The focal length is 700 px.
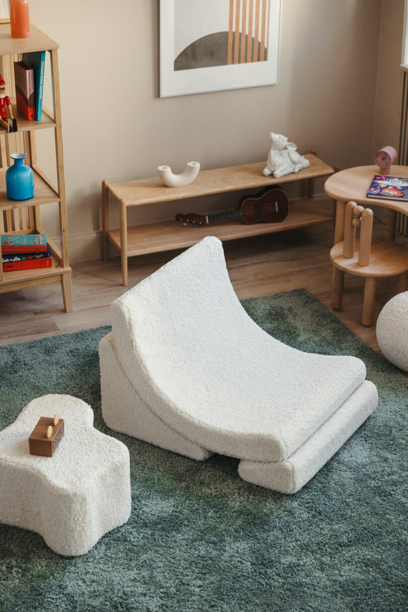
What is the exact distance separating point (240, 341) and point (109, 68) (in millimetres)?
1649

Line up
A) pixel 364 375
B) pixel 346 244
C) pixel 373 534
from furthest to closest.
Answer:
pixel 346 244 → pixel 364 375 → pixel 373 534

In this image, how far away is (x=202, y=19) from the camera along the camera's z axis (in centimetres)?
358

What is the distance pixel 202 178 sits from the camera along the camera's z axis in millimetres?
3814

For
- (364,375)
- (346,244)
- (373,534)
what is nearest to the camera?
(373,534)

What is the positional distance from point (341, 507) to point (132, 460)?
2.40ft

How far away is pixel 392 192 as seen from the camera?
130 inches

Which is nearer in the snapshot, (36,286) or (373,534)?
(373,534)

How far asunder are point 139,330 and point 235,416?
0.44 m

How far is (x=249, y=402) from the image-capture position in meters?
2.48

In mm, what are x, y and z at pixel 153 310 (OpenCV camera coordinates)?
(-177, 16, 2461)

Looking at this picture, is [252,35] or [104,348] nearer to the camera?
[104,348]

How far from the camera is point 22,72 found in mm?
2996

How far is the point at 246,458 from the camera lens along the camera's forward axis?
2.31 meters

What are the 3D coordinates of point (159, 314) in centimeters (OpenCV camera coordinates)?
(-16, 3, 249)

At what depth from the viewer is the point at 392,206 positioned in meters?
3.21

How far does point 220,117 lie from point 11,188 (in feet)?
4.38

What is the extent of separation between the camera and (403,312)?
287 centimetres

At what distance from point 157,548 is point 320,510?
536 millimetres

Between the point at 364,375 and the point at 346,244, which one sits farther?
the point at 346,244

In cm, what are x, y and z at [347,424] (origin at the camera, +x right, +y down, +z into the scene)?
(50, 42, 248)

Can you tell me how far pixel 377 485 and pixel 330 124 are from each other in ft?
8.22

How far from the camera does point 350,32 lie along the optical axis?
4.01 metres
